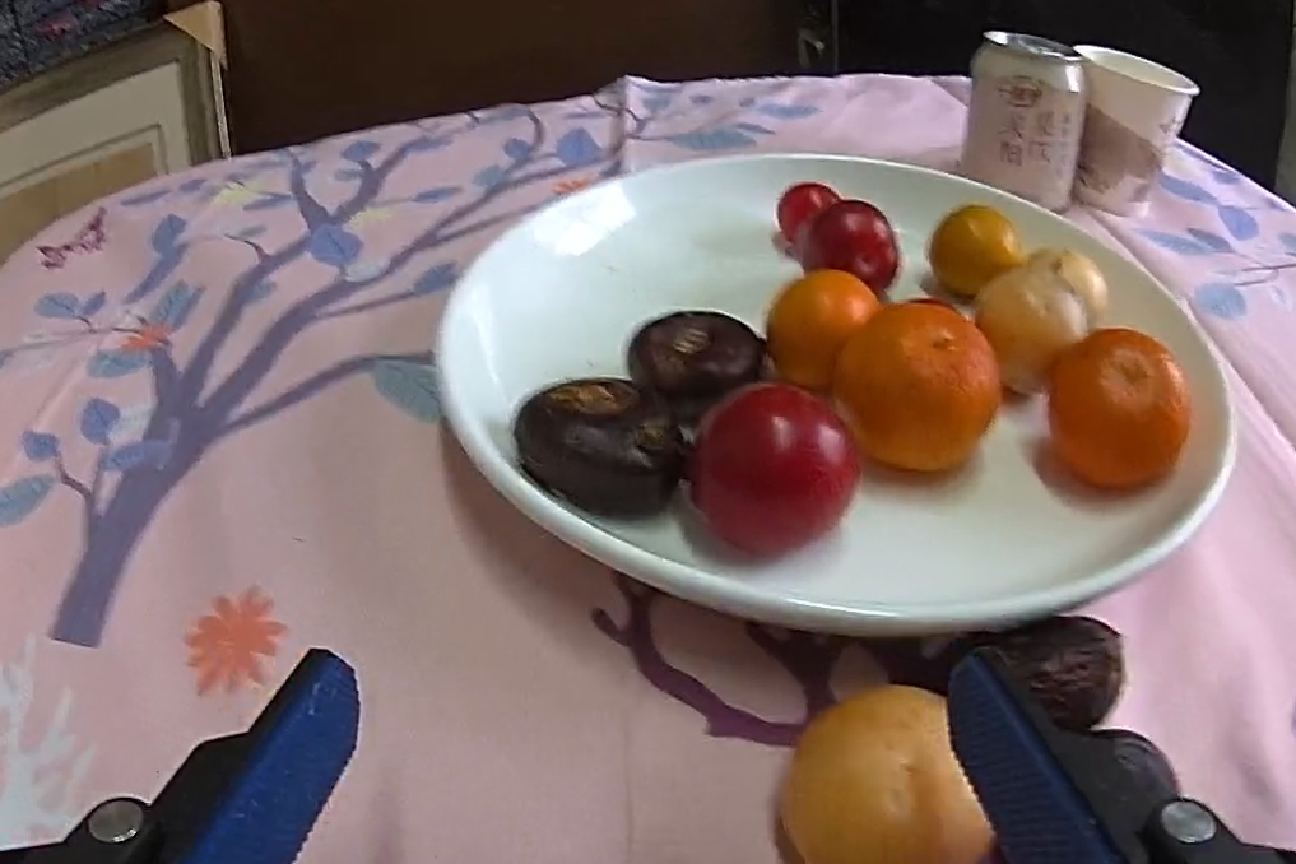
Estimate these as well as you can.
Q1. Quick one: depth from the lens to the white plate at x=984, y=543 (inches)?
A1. 7.7 in

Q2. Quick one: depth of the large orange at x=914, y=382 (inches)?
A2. 7.6 in

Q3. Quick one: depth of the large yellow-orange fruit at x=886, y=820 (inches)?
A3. 4.9 in

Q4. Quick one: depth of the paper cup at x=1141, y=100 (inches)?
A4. 12.8 in

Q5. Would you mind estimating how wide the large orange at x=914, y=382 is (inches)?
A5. 1.7 in

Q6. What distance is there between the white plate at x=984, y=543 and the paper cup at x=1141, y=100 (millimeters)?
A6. 299 mm

